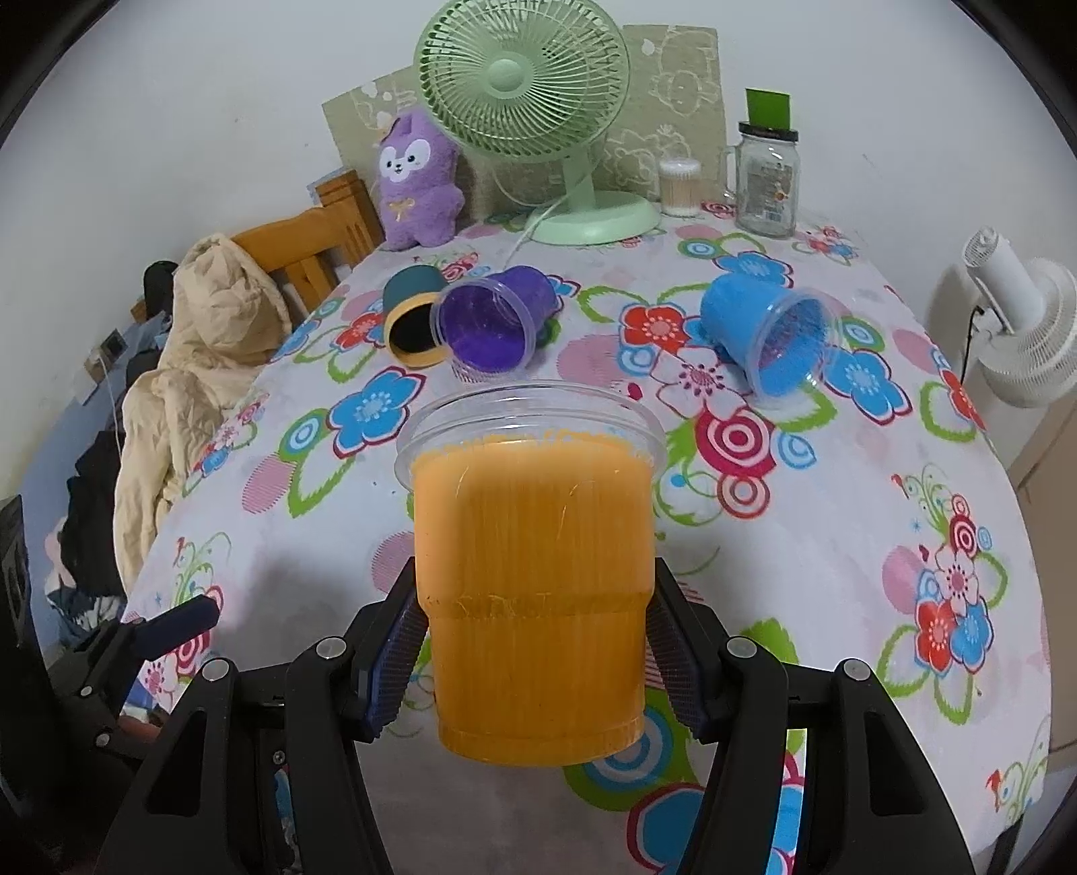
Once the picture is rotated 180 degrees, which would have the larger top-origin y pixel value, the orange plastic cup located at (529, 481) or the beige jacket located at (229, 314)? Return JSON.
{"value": "the beige jacket"}
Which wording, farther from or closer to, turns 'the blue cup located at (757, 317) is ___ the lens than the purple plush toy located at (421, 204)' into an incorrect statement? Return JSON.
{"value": "farther from"}
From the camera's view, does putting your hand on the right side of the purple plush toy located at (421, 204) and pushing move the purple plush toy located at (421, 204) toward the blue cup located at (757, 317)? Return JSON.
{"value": "no"}
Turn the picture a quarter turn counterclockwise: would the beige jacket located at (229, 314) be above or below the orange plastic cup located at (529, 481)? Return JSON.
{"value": "below"}
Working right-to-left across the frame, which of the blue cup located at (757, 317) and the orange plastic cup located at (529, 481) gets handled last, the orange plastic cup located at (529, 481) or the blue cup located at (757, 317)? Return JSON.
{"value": "the orange plastic cup"}
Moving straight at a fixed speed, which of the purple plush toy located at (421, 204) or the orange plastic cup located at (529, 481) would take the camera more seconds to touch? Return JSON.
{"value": "the purple plush toy"}
